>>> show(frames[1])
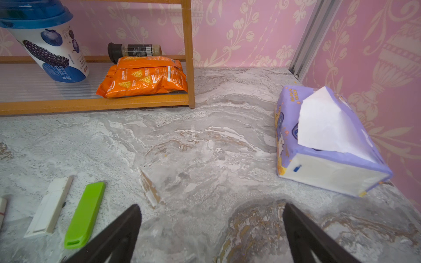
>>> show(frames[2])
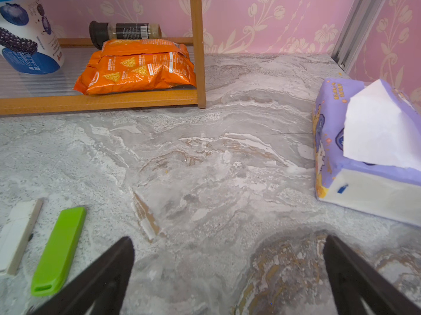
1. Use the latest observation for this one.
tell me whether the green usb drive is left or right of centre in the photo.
left
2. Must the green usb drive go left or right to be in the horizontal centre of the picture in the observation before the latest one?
right
